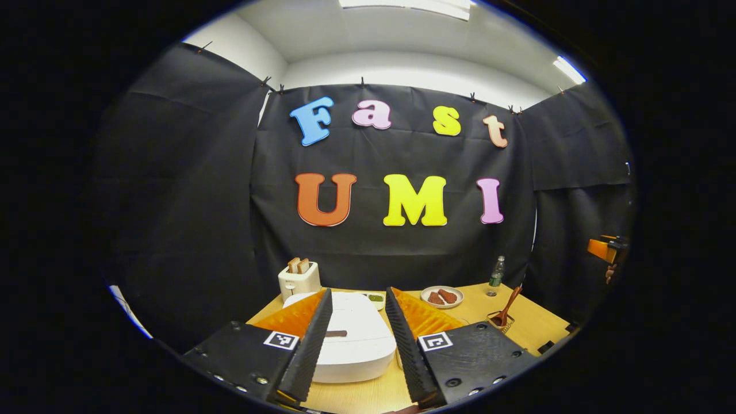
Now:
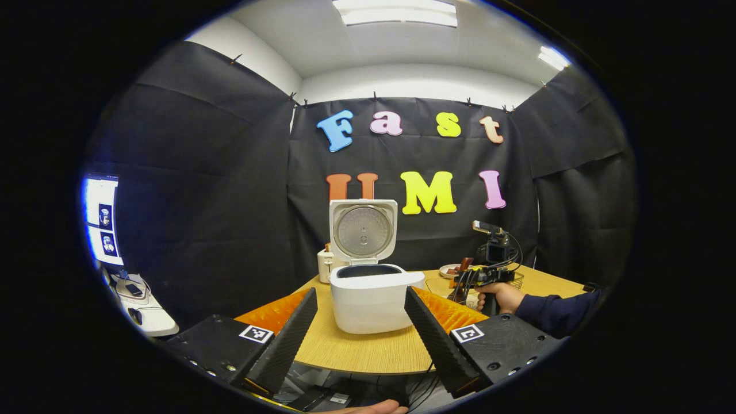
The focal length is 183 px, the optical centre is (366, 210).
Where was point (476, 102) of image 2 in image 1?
[480, 99]
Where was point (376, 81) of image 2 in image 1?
[368, 68]
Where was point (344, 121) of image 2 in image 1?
[322, 109]
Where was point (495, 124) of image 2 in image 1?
[500, 125]
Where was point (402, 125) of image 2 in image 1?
[391, 118]
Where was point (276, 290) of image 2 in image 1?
[243, 303]
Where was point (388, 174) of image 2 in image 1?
[369, 176]
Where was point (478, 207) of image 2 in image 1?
[471, 221]
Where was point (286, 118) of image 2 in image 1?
[256, 106]
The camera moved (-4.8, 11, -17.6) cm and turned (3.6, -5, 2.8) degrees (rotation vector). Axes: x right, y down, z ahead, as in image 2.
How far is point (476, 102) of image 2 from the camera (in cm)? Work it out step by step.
In image 1: (480, 99)
Lens distortion: too large to triangulate
Depth by eye ≈ 110.1 cm
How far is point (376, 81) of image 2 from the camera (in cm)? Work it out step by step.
In image 1: (368, 68)
Lens distortion: too large to triangulate
Depth by eye ≈ 157.1 cm
